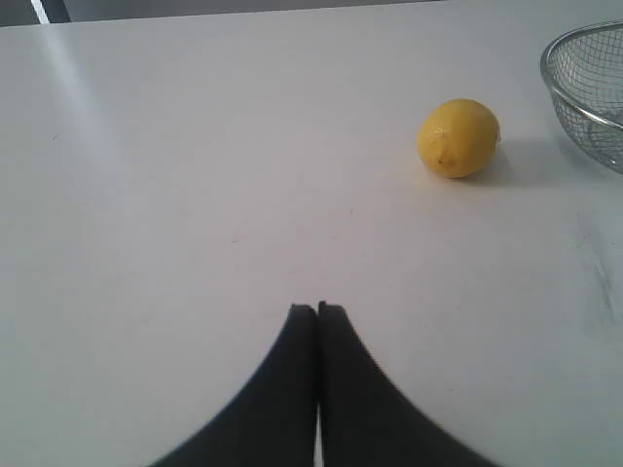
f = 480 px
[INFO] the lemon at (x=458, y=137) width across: 5.6 cm
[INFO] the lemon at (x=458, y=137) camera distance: 33.6 cm
